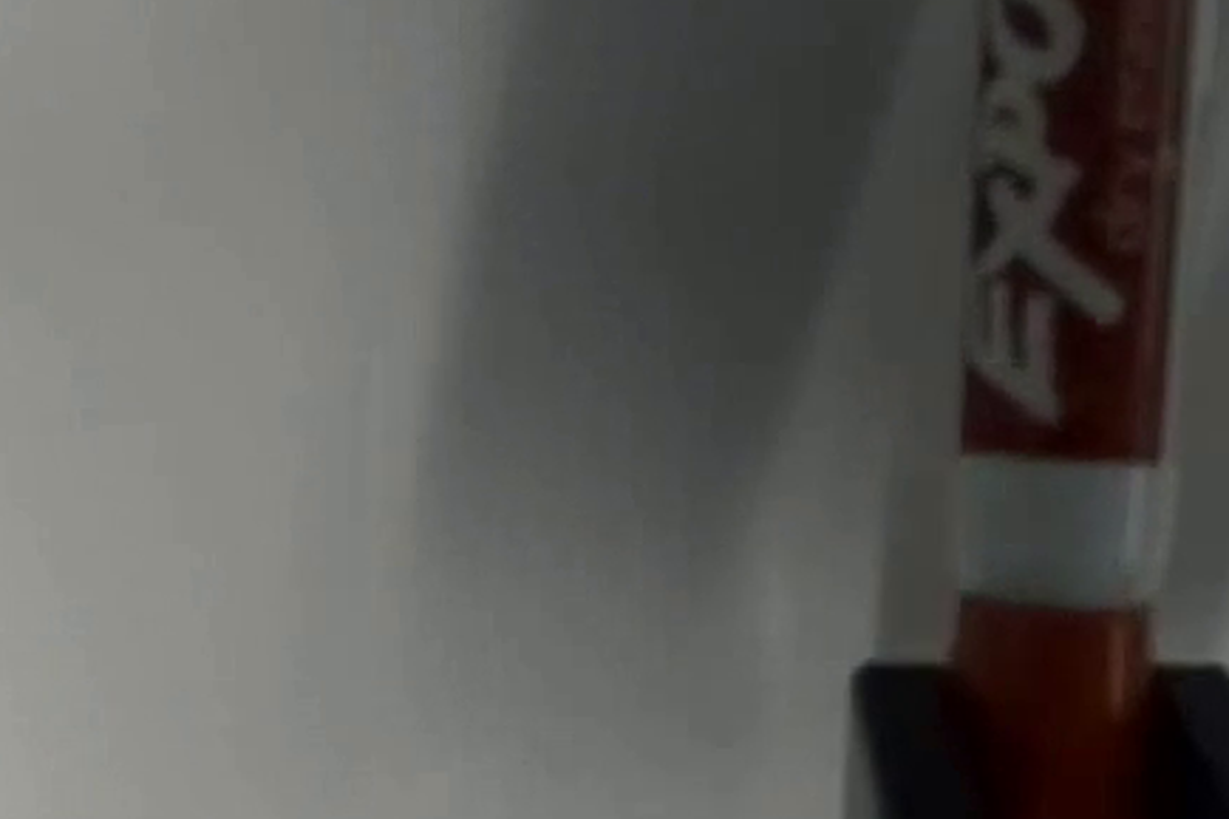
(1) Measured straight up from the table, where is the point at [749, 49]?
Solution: It's 0.0 centimeters up.
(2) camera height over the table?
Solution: It's 17.3 centimeters up.
